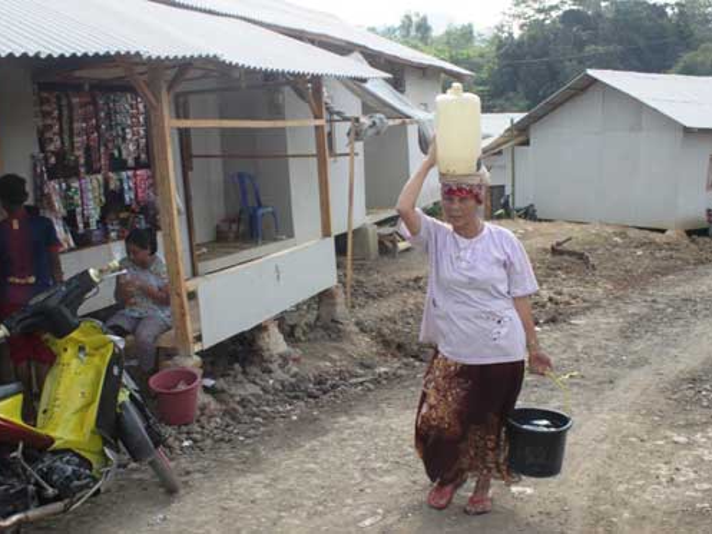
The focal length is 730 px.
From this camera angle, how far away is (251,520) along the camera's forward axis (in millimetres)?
3777

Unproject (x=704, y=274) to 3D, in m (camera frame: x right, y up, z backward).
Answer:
(5.38, -0.11, -11.81)

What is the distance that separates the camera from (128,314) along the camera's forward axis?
5320mm

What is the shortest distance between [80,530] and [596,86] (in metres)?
15.5

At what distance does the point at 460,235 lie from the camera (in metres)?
3.50

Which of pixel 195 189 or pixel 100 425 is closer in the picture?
pixel 100 425

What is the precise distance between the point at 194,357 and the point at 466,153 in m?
2.80

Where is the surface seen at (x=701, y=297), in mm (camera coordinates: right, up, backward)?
(4458, -390, -9863)

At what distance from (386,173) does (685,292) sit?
6.48 m

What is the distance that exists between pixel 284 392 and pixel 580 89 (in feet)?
43.0

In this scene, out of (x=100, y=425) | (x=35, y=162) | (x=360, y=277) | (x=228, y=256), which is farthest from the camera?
(x=360, y=277)

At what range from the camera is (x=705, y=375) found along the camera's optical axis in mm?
6312

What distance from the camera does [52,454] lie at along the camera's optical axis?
336 centimetres

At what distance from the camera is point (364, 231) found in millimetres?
12450

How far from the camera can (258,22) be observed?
33.1ft

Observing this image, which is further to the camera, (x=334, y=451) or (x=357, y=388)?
(x=357, y=388)

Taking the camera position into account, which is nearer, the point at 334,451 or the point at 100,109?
the point at 334,451

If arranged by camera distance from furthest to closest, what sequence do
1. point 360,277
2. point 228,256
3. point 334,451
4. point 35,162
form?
point 360,277, point 228,256, point 35,162, point 334,451

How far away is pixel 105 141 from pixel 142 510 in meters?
3.79

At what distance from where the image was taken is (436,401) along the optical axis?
11.9 ft

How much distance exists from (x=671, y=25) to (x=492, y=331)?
41.1 meters

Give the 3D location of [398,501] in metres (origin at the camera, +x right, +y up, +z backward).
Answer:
(0.23, -1.25, -3.92)

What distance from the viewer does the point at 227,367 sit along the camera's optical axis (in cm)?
636
